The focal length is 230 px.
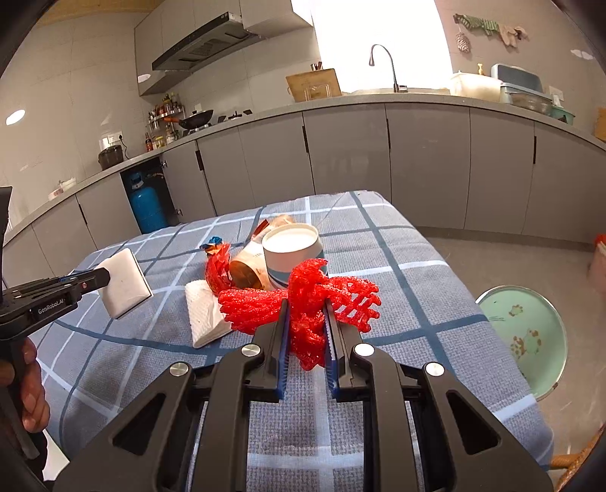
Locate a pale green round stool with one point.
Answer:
(530, 337)

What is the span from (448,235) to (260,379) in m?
1.331

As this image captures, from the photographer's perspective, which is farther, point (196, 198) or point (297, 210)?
point (196, 198)

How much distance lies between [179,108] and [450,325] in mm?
2644

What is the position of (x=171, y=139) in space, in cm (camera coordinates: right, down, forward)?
(-115.5, -95.9, 164.8)

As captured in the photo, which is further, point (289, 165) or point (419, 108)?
point (289, 165)

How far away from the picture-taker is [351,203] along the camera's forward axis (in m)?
0.471

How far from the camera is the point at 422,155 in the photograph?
959 mm

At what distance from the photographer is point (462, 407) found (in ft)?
0.147

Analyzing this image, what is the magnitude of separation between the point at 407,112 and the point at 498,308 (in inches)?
37.03

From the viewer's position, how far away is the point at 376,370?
65 millimetres

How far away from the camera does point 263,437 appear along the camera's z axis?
126 millimetres

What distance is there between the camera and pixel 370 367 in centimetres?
6.8

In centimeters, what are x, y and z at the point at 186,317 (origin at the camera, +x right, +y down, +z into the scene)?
(-14.2, 8.5, 25.2)

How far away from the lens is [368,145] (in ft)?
3.416

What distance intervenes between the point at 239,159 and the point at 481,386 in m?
1.506

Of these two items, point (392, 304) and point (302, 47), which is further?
point (302, 47)

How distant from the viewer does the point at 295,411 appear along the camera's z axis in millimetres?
146

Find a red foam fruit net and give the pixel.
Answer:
(303, 299)
